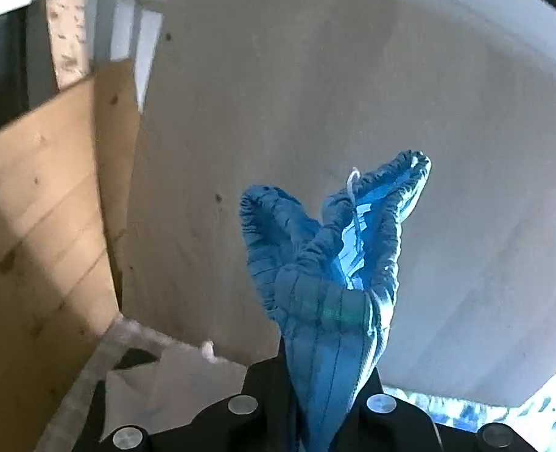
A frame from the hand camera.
Relative to pixel column 185, row 67, pixel column 139, row 307 is further back by 13.6 cm.
Seen from the camera, pixel column 491, row 228 lies at a depth of 26.3 cm.
The distance between the lens and pixel column 34, row 159 is 23.5 cm.
As for pixel column 25, row 441 and pixel column 548, row 141, the farther away is pixel column 25, row 441.
Pixel column 63, row 345 is at a depth of 31.0 cm.
Going straight from pixel column 185, row 67 to pixel column 63, row 345 covers 27.6 cm.
